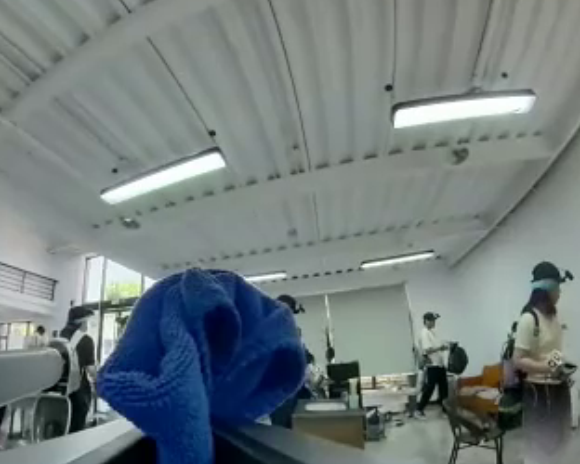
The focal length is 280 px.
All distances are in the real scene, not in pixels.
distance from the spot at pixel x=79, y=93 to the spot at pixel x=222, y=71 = 3 feet
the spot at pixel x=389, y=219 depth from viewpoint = 14 feet
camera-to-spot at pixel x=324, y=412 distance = 6 feet
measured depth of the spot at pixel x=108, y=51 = 4 feet
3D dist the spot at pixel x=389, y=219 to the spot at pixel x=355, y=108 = 8 feet
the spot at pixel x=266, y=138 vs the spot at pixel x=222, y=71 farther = The spot at pixel x=266, y=138
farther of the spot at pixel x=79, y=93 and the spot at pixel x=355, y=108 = The spot at pixel x=355, y=108
